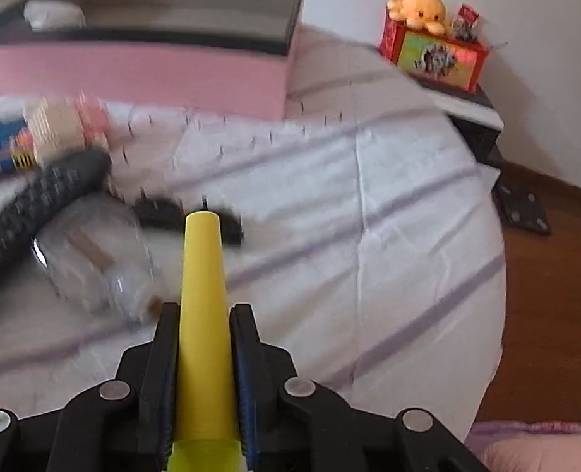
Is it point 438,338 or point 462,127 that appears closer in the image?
point 438,338

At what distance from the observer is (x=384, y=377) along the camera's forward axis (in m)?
0.142

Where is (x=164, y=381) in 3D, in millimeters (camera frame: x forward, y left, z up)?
(76, 25, -31)

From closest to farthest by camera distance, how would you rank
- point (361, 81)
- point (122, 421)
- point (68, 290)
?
point (122, 421)
point (68, 290)
point (361, 81)

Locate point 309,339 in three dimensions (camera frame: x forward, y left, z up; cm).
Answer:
(14.8, -0.8, -4.0)

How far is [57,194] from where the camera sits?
15.2cm

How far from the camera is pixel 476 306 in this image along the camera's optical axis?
6.79 inches

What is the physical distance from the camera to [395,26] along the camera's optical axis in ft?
3.300

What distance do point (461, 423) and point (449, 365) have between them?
0.085 feet

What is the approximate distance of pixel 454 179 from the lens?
235 mm

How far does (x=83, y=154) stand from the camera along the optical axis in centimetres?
17.4

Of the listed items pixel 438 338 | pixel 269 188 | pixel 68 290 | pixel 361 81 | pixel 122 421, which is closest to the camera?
pixel 122 421

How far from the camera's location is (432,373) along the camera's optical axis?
0.146 metres

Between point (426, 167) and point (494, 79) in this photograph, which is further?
point (494, 79)

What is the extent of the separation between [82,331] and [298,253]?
0.098 metres

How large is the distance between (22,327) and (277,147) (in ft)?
0.556

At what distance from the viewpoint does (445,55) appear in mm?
1043

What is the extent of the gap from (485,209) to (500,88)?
139.1 cm

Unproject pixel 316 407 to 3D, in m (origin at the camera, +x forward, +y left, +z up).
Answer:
(0.073, -0.006, -0.034)

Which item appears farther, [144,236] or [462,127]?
[462,127]

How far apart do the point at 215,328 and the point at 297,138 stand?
6.52 inches

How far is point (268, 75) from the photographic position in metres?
0.226

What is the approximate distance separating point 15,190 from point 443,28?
3.868ft
